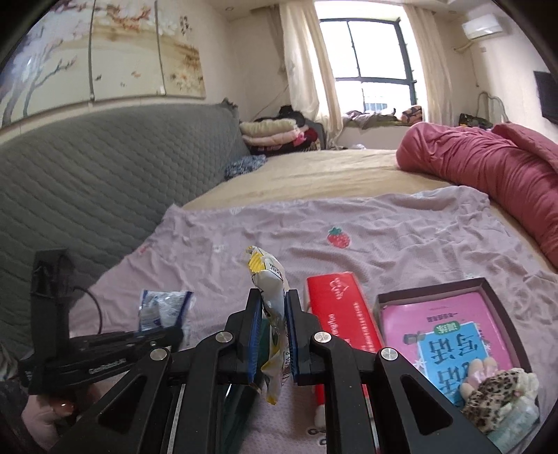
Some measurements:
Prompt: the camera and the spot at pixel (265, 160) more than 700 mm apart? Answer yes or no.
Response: yes

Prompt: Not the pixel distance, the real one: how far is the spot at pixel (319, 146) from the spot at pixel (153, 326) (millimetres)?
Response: 2515 mm

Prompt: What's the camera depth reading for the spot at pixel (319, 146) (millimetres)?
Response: 2324 mm

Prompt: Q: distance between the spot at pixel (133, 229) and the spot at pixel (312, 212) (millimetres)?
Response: 644 mm

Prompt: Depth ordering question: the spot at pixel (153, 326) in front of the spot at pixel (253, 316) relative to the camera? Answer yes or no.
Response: no

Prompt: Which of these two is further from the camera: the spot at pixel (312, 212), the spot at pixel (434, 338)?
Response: the spot at pixel (312, 212)

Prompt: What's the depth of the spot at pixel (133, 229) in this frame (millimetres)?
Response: 679 mm

